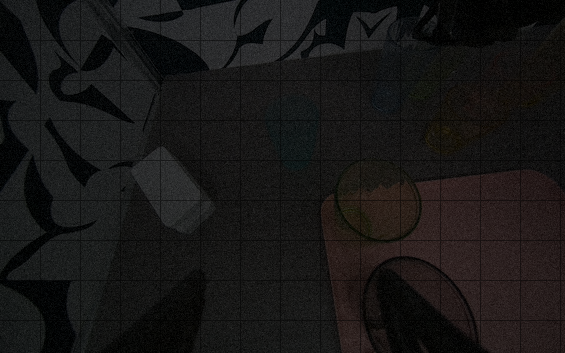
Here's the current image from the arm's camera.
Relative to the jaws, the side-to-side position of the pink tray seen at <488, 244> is 30cm to the right.
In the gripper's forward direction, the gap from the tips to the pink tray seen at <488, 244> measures 15cm.
